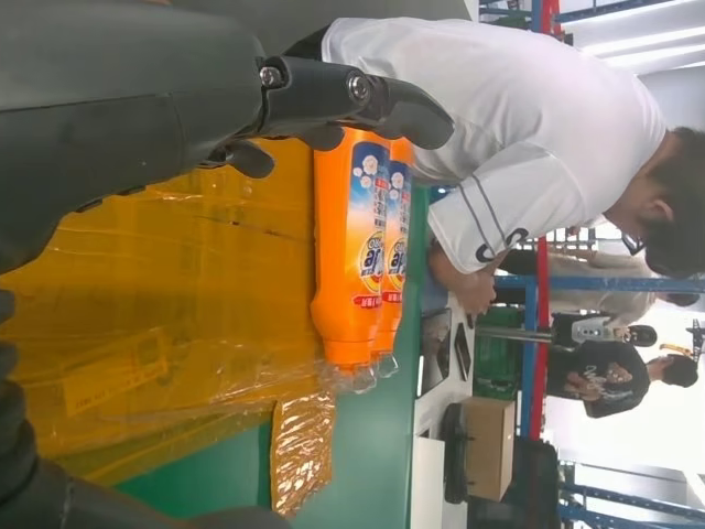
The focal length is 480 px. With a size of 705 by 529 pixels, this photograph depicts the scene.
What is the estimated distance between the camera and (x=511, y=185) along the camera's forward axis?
698 mm

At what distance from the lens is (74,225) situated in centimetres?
26.2

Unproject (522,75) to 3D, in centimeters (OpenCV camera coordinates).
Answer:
(24.9, -27.7, 69.6)

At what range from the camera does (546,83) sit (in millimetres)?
692

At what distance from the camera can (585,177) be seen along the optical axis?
2.327ft

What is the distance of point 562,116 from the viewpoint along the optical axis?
2.275 ft

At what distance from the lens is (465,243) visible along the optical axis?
0.720 metres

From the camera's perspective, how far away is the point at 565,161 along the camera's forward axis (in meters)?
0.700

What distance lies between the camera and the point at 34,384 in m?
0.244

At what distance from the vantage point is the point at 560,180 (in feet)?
2.277
